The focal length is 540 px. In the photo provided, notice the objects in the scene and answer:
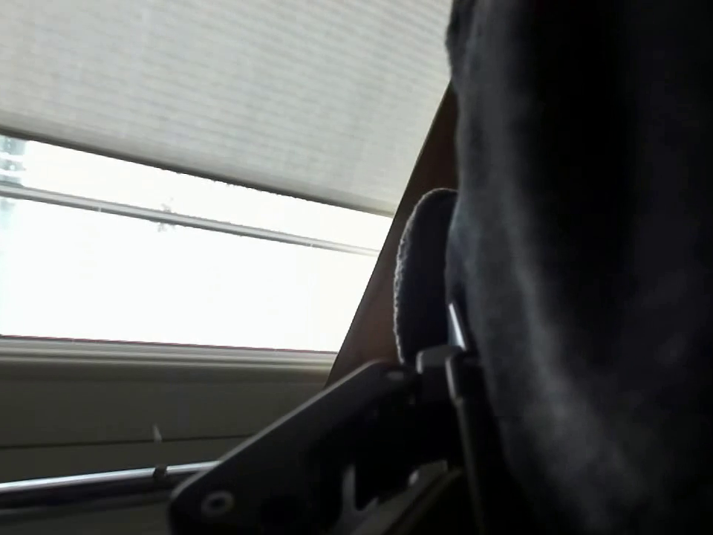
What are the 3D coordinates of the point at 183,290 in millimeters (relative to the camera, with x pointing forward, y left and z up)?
(1363, 425, -58)

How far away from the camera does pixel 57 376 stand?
1302mm

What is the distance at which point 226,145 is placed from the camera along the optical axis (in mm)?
1154

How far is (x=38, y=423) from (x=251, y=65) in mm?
934

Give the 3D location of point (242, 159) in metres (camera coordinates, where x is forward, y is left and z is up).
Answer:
(1.183, 0.243, 0.232)

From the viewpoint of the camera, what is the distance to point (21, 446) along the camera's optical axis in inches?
49.61

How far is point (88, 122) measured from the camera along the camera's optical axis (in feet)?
3.414

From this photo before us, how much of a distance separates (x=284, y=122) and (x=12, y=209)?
1.874 feet

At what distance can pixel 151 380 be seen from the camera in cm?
139.4

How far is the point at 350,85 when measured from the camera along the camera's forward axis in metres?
1.174

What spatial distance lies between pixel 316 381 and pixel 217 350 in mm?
297

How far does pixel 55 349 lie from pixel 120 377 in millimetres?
157

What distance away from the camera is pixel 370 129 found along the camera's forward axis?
1245 mm

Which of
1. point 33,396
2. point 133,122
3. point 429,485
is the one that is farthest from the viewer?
point 33,396

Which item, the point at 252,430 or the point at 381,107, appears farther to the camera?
the point at 252,430

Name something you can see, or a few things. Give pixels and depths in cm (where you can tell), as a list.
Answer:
- shade (201, 89): 107.4 cm
- bright window (128, 290)

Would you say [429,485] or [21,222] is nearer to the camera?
[429,485]

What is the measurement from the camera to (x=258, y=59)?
3.553 ft
